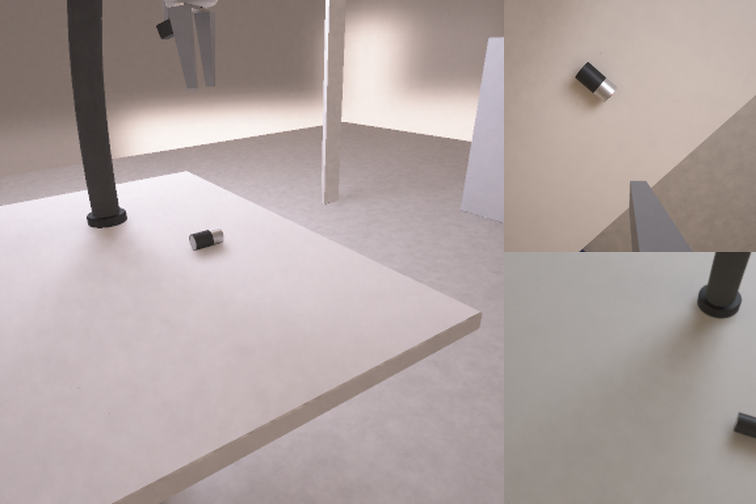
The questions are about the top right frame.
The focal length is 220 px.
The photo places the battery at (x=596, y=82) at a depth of 13.4 in.
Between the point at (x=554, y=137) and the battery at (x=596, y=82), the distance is 5.5 in.
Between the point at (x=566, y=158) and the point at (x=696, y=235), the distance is 51.8 in.
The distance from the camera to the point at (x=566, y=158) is 16.3 in.
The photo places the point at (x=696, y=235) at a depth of 56.3 in.
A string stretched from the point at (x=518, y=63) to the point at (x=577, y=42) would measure 4.2 in.
